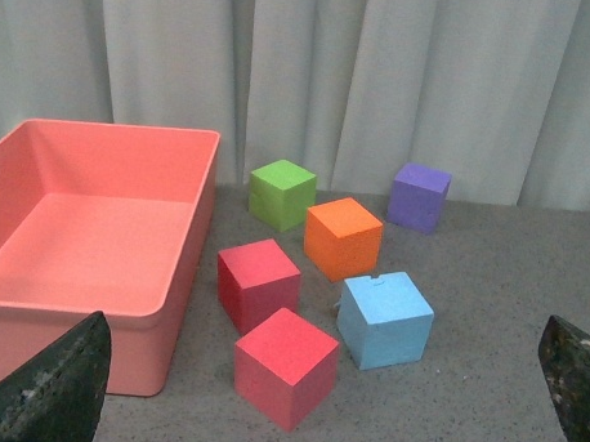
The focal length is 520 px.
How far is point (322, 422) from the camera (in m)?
0.414
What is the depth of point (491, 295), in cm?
56.1
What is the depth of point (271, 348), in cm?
39.6
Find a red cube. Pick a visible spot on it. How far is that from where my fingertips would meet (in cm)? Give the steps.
Where the fingertips would meet: at (325, 331), depth ≈ 10.2 cm
Red cube: at (284, 358), depth ≈ 38.8 cm
Forward = object depth − fingertip depth = 38.8 − 10.2 = 28.6 cm
Right of the fingertips ≈ -0.2 cm
Down from the fingertips ≈ 7.2 cm
Total distance = √(forward² + right² + down²) = √(28.6² + (-0.2)² + 7.2²) = 29.5 cm
